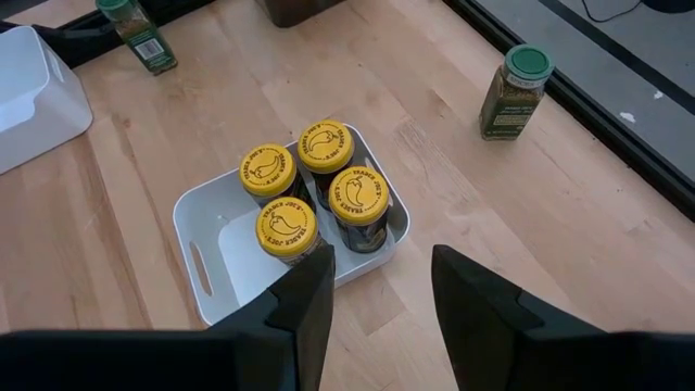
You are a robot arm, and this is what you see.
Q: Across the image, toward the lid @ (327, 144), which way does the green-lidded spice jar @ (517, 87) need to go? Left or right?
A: Left
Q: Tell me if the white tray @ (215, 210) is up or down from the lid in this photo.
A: Down
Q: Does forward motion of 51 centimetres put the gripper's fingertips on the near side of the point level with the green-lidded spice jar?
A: Nope
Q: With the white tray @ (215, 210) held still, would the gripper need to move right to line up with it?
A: Nope
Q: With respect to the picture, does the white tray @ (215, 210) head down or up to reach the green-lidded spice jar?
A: Up
